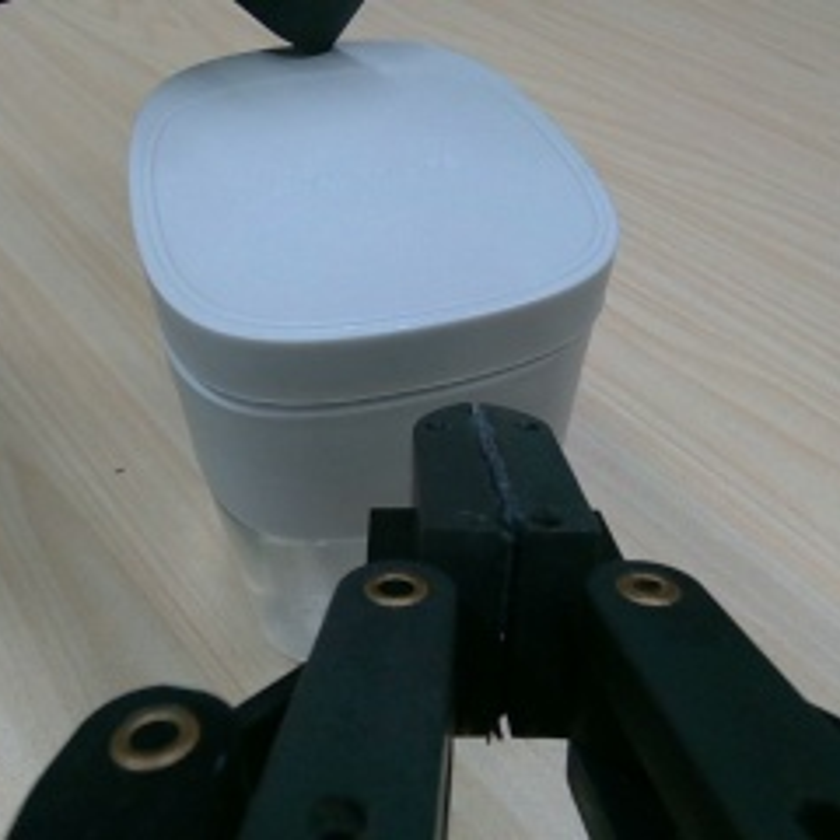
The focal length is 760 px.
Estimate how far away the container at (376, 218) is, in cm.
11.6
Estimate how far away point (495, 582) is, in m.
0.076
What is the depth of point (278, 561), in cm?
13.8
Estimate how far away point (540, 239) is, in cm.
11.7
